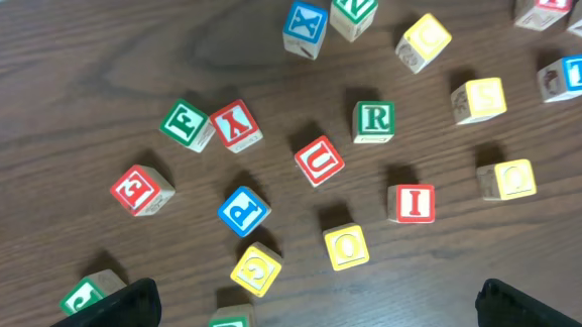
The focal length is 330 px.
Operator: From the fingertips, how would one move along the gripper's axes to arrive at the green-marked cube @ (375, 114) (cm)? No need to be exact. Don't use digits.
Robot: Right: five centimetres; up: zero centimetres; forward: nineteen centimetres.
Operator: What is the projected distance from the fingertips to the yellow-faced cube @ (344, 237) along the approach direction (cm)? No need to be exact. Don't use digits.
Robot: Fourteen centimetres.
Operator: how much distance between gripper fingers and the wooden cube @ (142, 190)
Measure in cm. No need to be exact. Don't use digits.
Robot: Twenty-one centimetres.
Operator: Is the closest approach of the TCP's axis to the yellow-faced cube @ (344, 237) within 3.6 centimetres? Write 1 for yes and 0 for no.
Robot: 0
